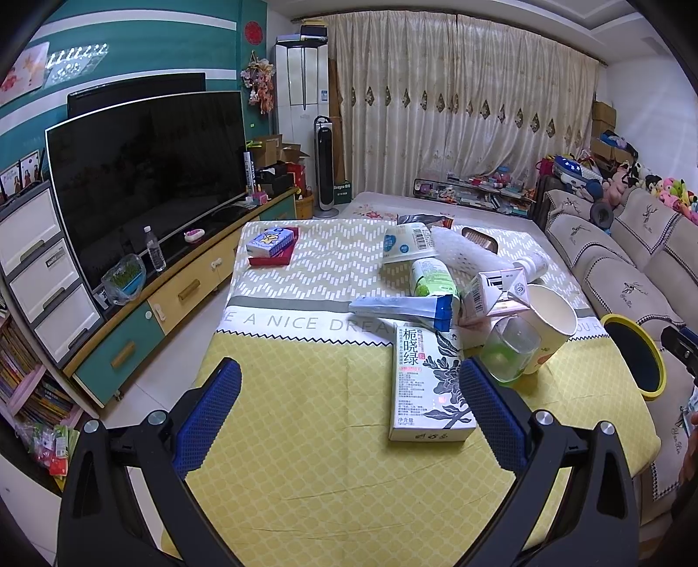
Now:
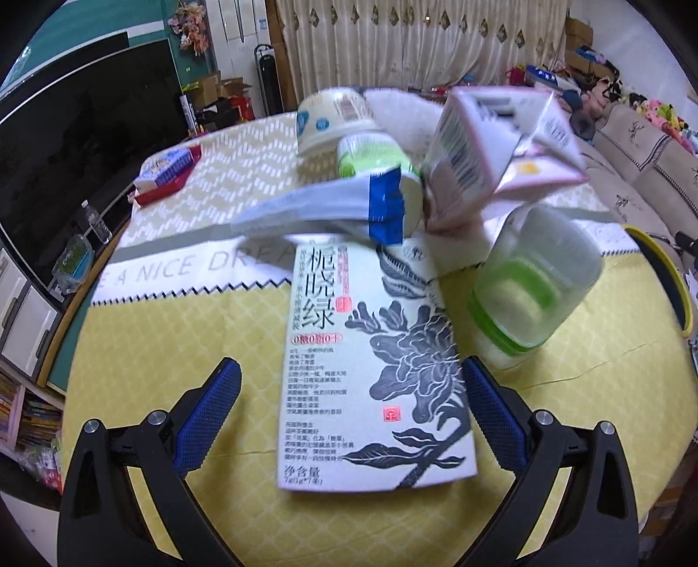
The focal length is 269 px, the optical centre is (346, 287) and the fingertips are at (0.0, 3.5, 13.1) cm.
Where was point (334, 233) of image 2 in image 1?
[413, 322]
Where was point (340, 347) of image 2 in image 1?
[420, 373]
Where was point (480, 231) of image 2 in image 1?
[485, 327]
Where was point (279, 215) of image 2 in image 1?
[387, 308]
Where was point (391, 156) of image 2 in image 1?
[446, 281]
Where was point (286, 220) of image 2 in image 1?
[390, 312]
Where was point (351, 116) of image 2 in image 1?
[422, 245]
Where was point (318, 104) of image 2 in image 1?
[403, 233]
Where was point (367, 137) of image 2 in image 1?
[432, 264]
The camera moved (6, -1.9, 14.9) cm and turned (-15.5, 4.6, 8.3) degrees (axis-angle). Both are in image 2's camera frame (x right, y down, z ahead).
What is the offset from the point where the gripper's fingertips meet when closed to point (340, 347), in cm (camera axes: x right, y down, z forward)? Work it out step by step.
In image 1: (420, 373)
Lens distortion: too large to triangulate
Estimated depth ≈ 10.6 cm
Right of the camera = (x - centre x) · depth / focal length = (340 - 346) · 10.6 / 269 = -0.2 cm
Down from the camera = (y - centre y) · depth / focal length = (347 - 287) · 10.6 / 269 = 2.4 cm
Offset = (right, down, depth) - fingertips = (-0.2, 2.4, 10.6) - (0.0, 3.5, 13.1) = (-0.2, -1.1, -2.5) cm
Would closing now pinch that exact spot? maybe
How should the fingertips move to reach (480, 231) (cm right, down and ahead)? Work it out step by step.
In image 1: (485, 327)
Lens distortion: too large to triangulate
Estimated depth ≈ 18.1 cm
Right of the camera ≈ 10.1 cm
Down from the camera ≈ -4.2 cm
Offset = (right, down, depth) - fingertips = (10.1, -4.2, 18.1) - (0.0, 3.5, 13.1) = (10.1, -7.7, 5.0) cm
Would closing now pinch that exact spot? no
